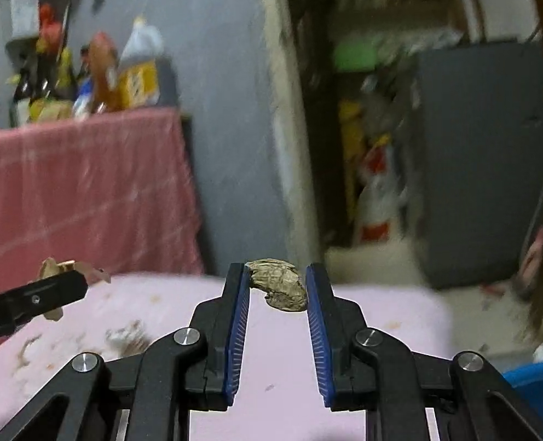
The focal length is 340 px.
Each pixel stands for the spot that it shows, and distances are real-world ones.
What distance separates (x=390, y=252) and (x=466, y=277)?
465 millimetres

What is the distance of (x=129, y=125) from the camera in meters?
0.560

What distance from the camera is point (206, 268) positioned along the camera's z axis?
897mm

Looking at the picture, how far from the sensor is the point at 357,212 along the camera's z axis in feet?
5.474

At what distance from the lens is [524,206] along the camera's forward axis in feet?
3.022

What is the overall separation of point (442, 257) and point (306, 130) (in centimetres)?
70.7

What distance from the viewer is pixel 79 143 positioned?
1.477 ft

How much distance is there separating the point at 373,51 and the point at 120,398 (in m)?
1.889

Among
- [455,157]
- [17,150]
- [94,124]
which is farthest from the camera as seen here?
[455,157]

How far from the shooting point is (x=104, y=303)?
0.380 metres

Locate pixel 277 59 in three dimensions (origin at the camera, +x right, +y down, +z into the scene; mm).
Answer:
(13, -352, 683)

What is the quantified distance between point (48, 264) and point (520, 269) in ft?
4.274

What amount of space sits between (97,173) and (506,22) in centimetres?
162.3

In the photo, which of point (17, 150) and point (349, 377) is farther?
point (17, 150)

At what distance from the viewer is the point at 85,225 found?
473mm

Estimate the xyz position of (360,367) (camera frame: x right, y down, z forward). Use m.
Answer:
(0.021, 0.036, 0.074)

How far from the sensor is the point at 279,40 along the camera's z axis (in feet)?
2.187

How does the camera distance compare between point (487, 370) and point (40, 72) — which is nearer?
point (487, 370)

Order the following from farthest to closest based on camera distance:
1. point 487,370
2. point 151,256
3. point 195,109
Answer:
point 195,109, point 151,256, point 487,370

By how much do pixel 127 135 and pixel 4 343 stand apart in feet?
1.346

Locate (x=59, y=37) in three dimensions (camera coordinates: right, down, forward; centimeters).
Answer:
(-67.2, -55.3, 78.4)

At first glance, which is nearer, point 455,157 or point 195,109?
point 195,109

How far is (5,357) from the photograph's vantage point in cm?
26.8
